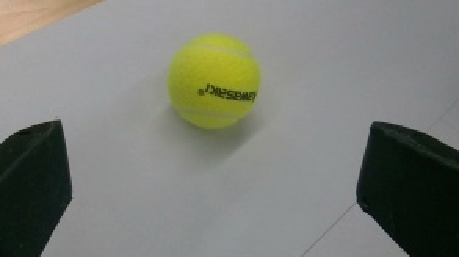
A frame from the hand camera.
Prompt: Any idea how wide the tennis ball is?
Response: ~6.3 centimetres

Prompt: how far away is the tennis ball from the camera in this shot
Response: ~21.6 centimetres

